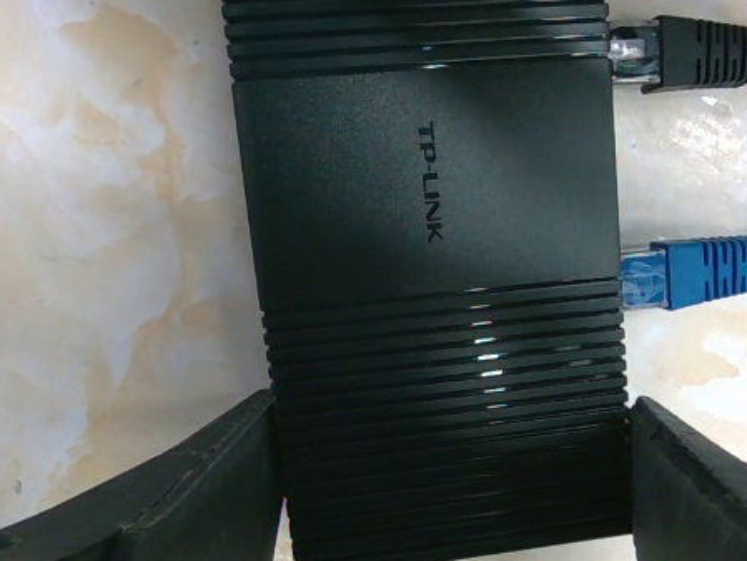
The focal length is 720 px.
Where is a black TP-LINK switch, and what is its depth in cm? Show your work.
Location: (418, 30)
Endpoints: (252, 251), (616, 223)
Size in the image = sqrt((616 - 252)**2 + (251 - 223)**2) = 365 px
Physical size ~ 6.4 cm
Depth = focal length * physical size / size in the image = 720 * 6.4 / 365 = 12.6 cm
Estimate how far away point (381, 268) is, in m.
0.124
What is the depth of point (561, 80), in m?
0.124
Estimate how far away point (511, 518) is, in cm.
13.4
